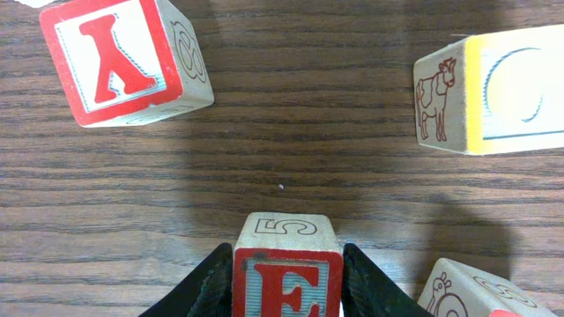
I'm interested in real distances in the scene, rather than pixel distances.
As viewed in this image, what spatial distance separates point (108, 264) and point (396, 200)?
11.3 cm

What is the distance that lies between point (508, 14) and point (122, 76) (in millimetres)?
121

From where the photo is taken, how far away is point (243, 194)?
4.17 inches

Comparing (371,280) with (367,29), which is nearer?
(371,280)

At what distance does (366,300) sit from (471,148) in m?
0.05

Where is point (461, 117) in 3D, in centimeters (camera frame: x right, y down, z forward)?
(4.6, -1.1, 7.3)

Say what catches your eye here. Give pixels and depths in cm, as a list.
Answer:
- yellow-faced block (493, 88): 7.0 cm

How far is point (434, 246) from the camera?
0.11 metres

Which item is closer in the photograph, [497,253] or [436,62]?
[436,62]

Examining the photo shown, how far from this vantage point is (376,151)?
102 mm

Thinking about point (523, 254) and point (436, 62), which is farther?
point (523, 254)

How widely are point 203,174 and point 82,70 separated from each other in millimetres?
49

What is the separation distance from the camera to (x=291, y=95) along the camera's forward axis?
0.10m

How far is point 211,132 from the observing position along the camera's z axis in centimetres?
10.3

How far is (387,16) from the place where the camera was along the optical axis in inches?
3.77

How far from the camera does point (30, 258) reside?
0.11m

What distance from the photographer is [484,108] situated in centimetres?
7.0

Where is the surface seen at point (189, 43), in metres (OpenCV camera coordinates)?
(-0.029, -0.035, 0.087)
